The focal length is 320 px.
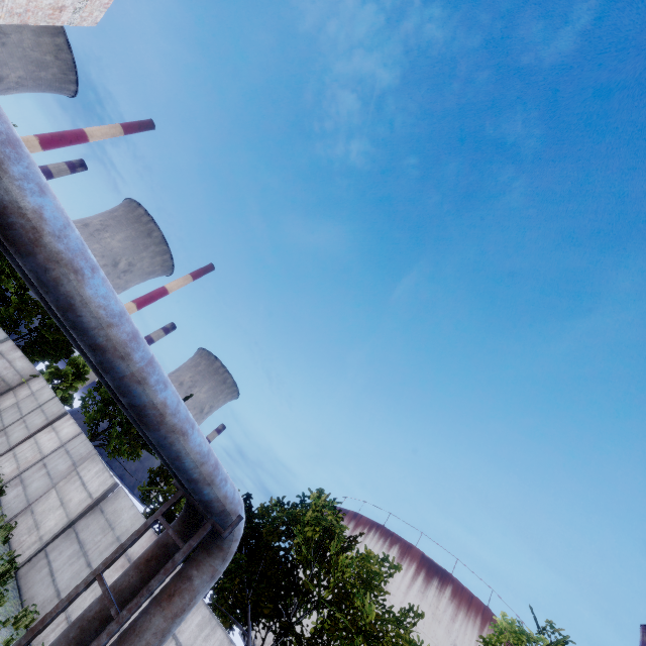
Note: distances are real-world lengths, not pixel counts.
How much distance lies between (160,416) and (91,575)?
316cm

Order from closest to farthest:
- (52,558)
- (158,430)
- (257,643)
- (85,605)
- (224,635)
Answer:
(158,430) → (224,635) → (85,605) → (52,558) → (257,643)

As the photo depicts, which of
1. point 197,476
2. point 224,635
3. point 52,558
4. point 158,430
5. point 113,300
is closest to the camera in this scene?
point 113,300

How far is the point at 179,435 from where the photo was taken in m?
4.34

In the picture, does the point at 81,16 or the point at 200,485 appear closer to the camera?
the point at 200,485

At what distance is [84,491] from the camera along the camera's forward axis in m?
13.4

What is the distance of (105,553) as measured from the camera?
11.0 metres

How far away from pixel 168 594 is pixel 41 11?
56.7ft

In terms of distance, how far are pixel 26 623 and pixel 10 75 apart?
104 m

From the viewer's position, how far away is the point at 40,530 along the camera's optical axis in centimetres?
1239

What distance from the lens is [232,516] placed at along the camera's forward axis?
530 centimetres

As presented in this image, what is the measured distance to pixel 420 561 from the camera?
203 ft

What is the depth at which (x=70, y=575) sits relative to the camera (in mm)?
10664

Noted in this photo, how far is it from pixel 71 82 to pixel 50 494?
337ft

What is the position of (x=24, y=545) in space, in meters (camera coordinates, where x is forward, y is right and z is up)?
(12.03, -11.11, -8.29)

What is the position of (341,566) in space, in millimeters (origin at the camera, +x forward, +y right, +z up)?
(11117, 643, -8390)

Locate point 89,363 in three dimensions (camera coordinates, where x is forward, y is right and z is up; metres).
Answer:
(4.34, -3.14, -0.55)

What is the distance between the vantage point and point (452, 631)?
5503 centimetres

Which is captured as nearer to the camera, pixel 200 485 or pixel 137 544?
pixel 200 485

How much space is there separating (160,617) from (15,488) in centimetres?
1575

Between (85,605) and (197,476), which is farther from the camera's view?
(85,605)

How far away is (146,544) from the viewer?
35.9 feet

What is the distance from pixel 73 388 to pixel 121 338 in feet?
94.6
